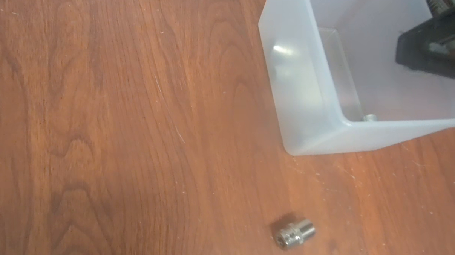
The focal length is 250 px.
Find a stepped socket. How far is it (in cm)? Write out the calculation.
Pixel: (293, 236)
Edges: (275, 240), (314, 227)
Span in the image = √((314 − 275)² + (240 − 227)²) = 41 px
Real span ≈ 2.9 cm
Distance = focal length × real span / span in the image = 250 × 2.9 / 41 = 17.7 cm
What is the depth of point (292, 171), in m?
0.211
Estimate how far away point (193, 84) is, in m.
0.212
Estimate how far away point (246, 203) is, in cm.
19.4
